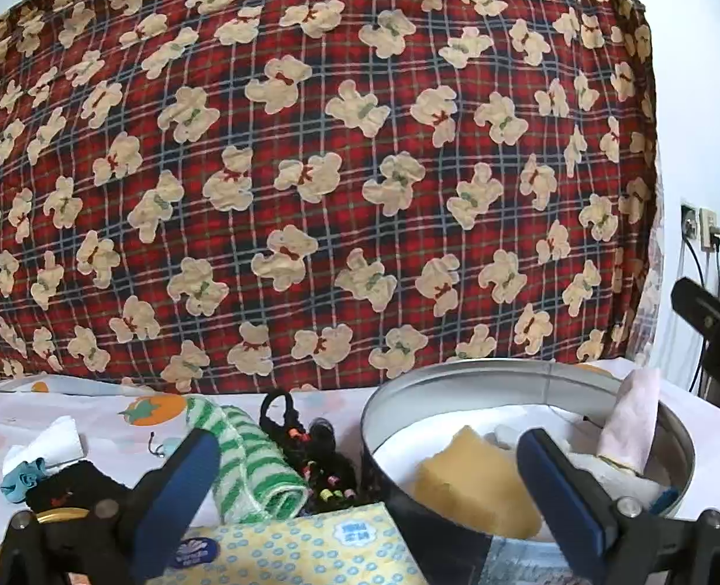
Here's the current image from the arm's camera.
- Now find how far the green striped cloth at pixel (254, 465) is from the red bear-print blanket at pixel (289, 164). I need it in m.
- roughly 0.310 metres
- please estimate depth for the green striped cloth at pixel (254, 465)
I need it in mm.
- Roughly 213 millimetres.
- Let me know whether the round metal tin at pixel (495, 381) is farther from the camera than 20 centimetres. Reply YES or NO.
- YES.
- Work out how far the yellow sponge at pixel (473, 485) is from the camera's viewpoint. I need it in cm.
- Around 17.7 centimetres.
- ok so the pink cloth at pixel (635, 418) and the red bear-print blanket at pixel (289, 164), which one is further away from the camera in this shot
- I'd go with the red bear-print blanket.
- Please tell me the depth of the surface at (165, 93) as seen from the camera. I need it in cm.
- The surface at (165, 93) sits about 33.7 centimetres away.
